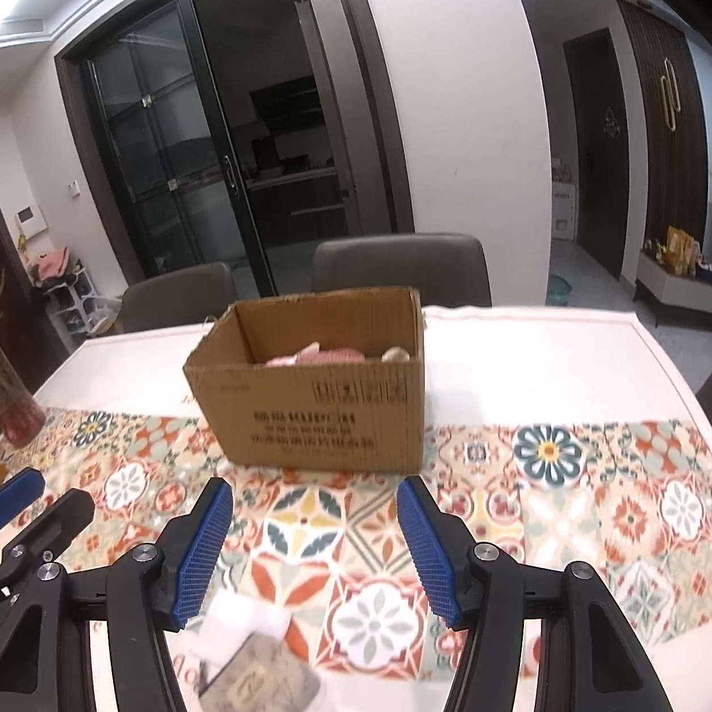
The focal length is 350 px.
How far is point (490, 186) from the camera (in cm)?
104.8
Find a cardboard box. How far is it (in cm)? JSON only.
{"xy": [307, 416], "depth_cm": 33.2}
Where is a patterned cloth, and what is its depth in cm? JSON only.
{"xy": [291, 542], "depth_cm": 33.5}
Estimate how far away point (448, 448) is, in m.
0.380
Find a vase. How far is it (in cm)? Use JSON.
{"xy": [23, 408], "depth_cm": 57.0}
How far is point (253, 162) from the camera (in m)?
3.137
